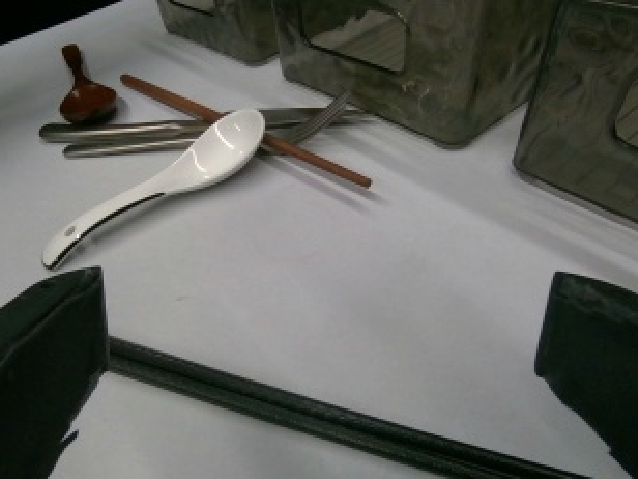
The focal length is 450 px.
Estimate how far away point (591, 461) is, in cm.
12.5
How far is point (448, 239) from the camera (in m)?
0.191
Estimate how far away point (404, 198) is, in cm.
21.3
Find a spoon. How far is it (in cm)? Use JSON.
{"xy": [224, 146], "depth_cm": 24.0}
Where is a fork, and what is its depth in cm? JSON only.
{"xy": [295, 133], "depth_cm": 25.6}
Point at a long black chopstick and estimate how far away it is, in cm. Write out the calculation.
Pixel: (500, 471)
Edges: (366, 451), (376, 419)
Size in the image = √((376 - 366)² + (451 - 419)²) = 34 px
Physical size ≈ 1.0 cm
Depth = focal length × physical size / size in the image = 450 × 1.0 / 34 = 13.2 cm
